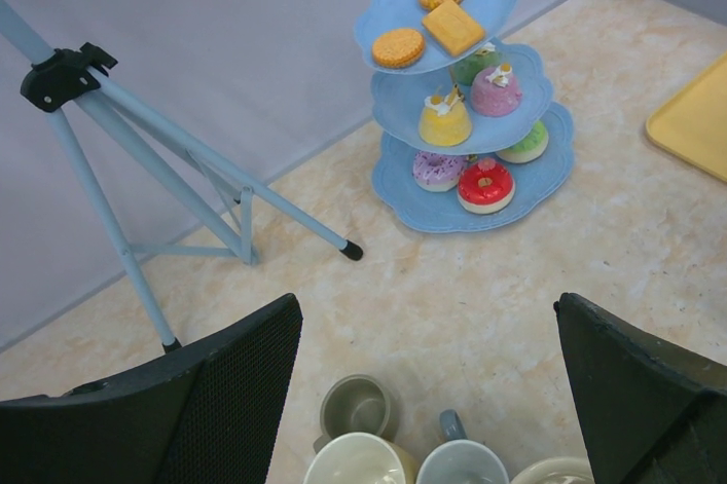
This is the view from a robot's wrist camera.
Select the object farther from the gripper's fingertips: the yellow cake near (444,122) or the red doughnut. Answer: The red doughnut.
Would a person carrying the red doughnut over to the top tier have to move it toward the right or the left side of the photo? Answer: Left.
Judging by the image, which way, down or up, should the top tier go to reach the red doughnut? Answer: Down.
